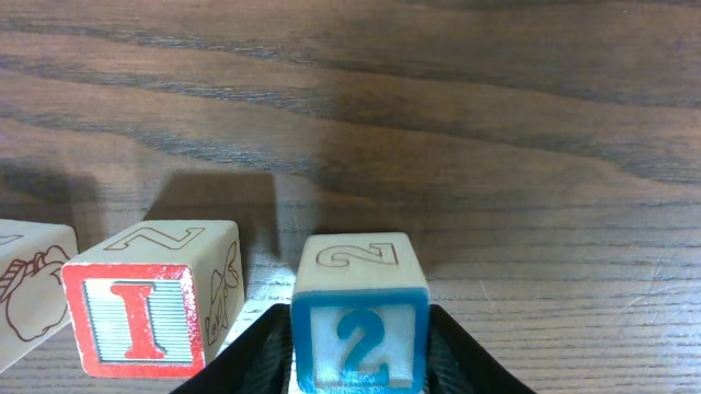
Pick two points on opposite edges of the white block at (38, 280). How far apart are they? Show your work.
True span ≈ 3.4 cm
Opposite edges: (38, 223), (38, 345)
Apparent span = 345 - 223 = 122 px
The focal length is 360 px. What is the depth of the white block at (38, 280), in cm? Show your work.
Distance = focal length × true span / apparent span = 360 × 3.4 / 122 = 10.0 cm
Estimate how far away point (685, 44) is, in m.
0.09
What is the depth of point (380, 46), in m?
0.09
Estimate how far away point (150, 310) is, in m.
0.08
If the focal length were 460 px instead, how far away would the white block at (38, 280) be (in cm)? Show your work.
Distance = focal length × true span / apparent span = 460 × 3.4 / 122 = 12.8 cm
